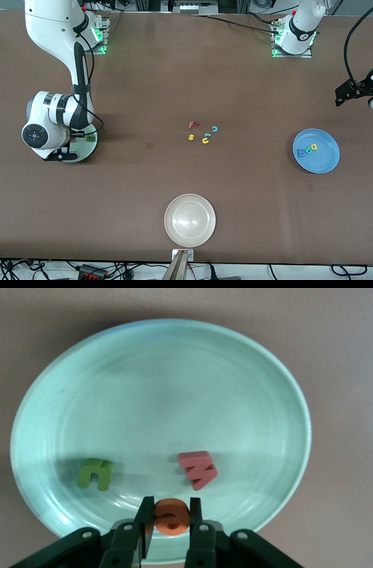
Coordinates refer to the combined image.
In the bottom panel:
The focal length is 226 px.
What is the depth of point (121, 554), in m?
0.091
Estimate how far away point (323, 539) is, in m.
0.262
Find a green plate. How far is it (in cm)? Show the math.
Position in the image: (251, 376)
Opposite edges: (13, 429), (310, 424)
Size in pixels = sqrt((310 - 13)**2 + (429 - 424)**2) = 297 px
Actual size ~ 18.2 cm
Depth = focal length * actual size / size in pixels = 226 * 18.2 / 297 = 13.8 cm
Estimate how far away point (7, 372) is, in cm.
13.6
